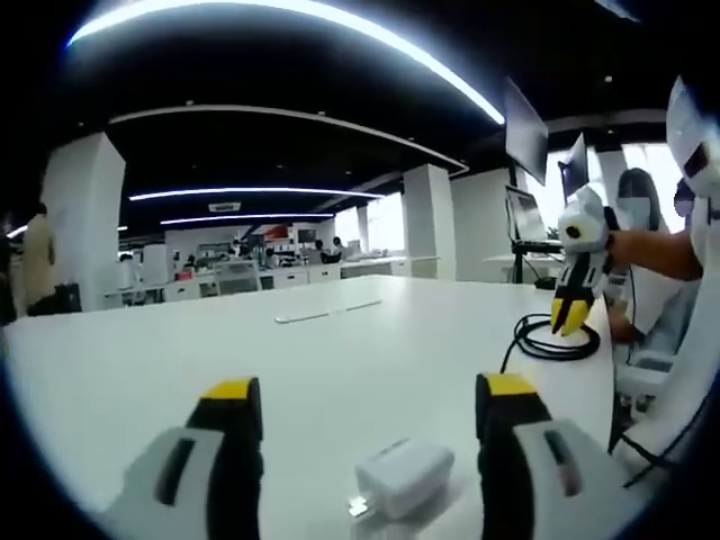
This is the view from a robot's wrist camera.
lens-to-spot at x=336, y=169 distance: 4.44 m
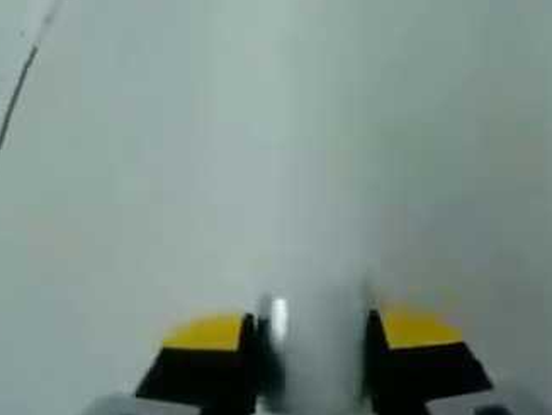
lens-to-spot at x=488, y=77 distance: 0.15 m
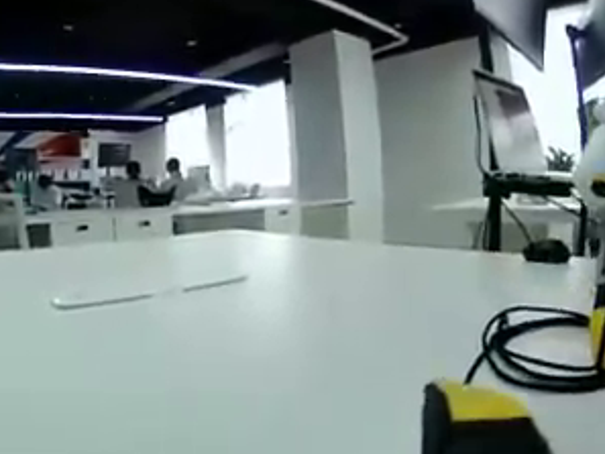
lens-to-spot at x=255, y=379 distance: 0.31 m
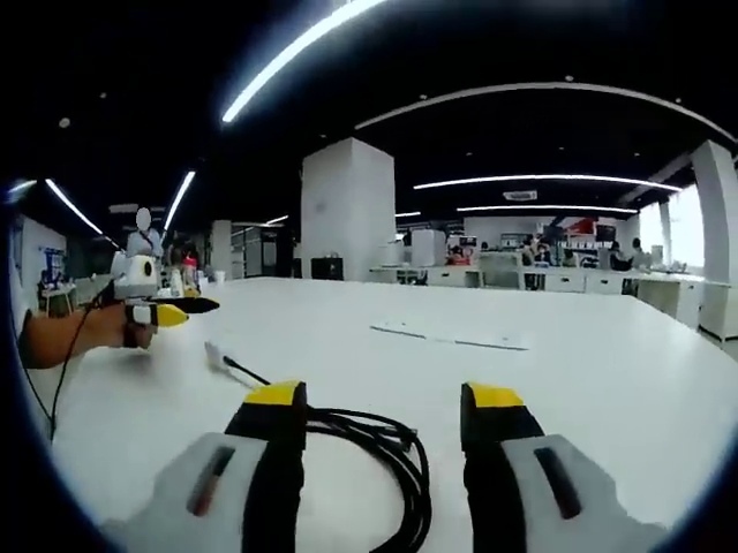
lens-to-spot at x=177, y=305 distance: 0.27 m
